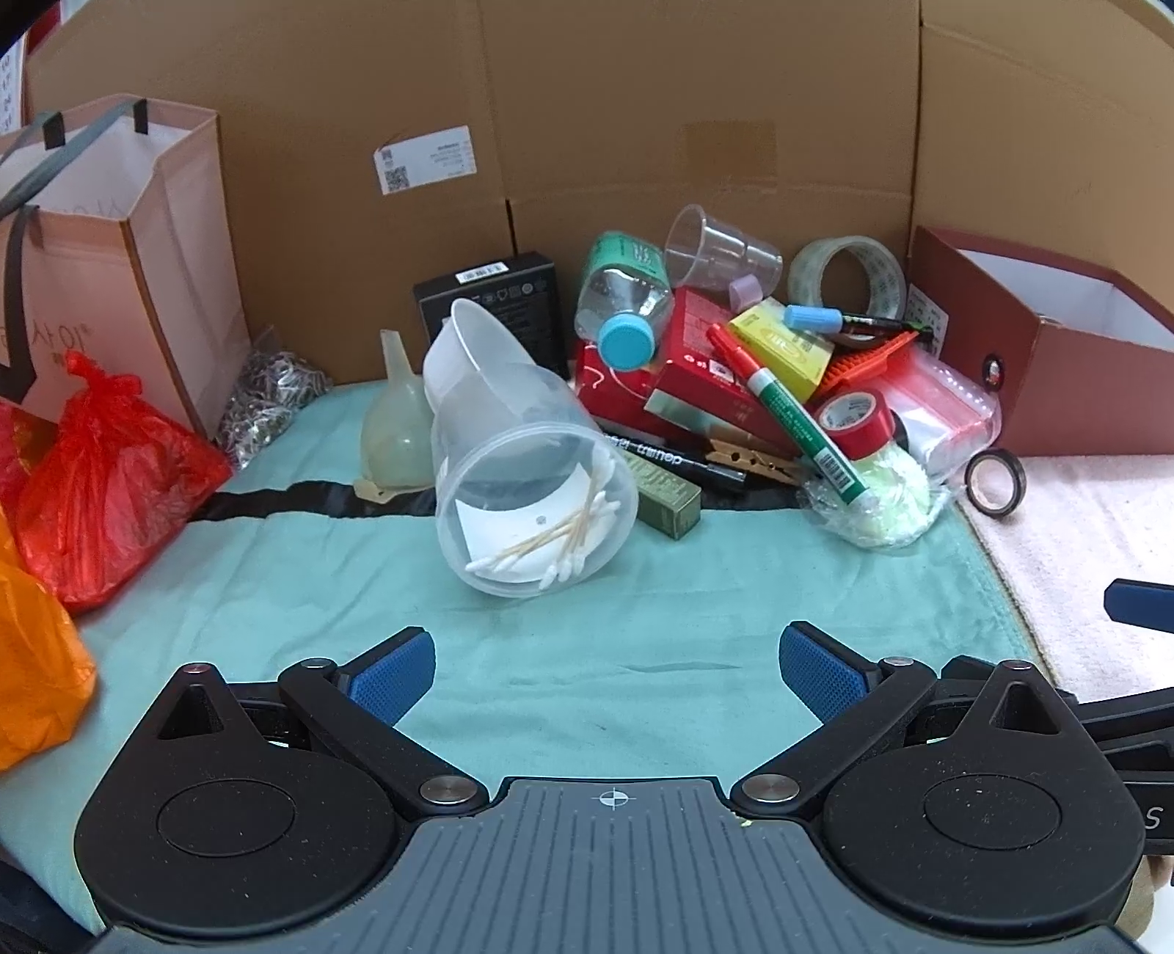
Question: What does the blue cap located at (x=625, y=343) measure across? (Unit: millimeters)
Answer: 32mm or so.

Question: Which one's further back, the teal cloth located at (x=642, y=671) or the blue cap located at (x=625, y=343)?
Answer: The blue cap, it's more distant.

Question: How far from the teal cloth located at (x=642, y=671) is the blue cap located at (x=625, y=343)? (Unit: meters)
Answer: It's about 0.174m.

